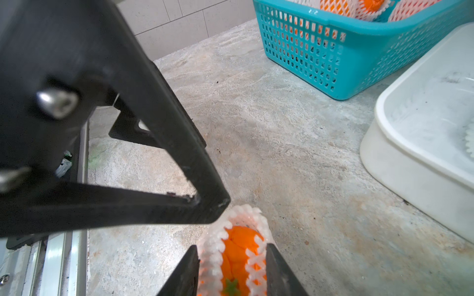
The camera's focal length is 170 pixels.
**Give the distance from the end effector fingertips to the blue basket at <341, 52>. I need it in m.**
0.234 m

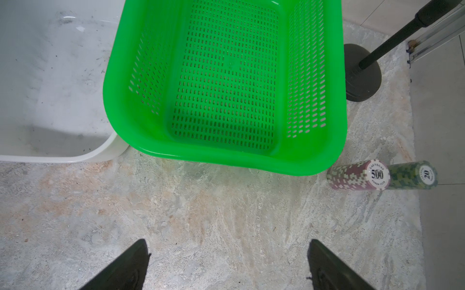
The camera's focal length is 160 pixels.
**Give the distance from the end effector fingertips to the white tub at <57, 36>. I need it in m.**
0.375 m

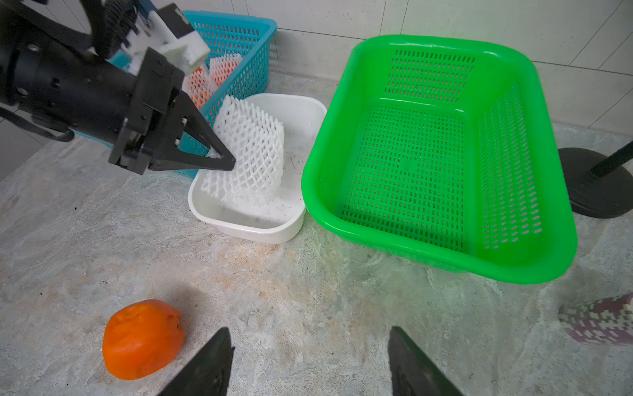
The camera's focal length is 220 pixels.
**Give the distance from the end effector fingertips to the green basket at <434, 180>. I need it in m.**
0.339 m

